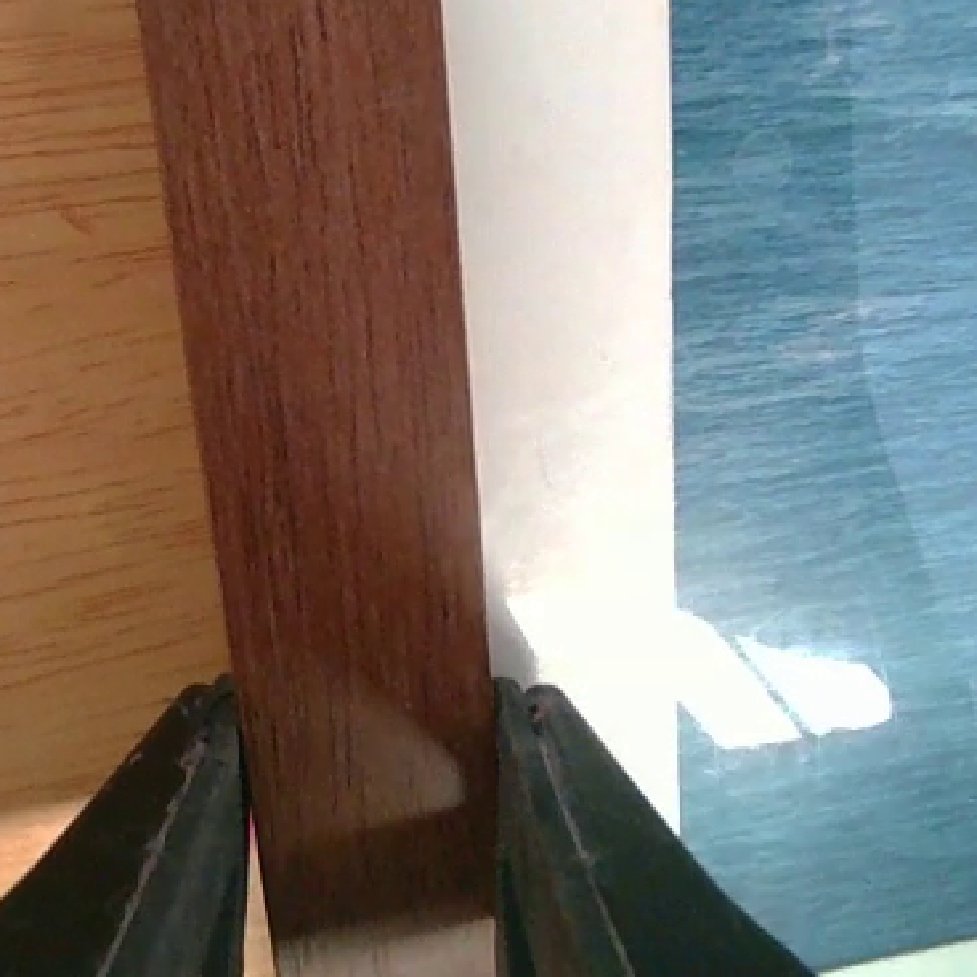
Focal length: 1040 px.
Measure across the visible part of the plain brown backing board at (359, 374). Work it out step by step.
Physical span: about 2.0 cm
Edges: (192, 390), (465, 365)
Apparent span = sqrt((465 - 192)^2 + (390 - 365)^2) = 274 px
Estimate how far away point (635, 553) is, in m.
0.10
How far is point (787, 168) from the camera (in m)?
0.09
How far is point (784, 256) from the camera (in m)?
0.09
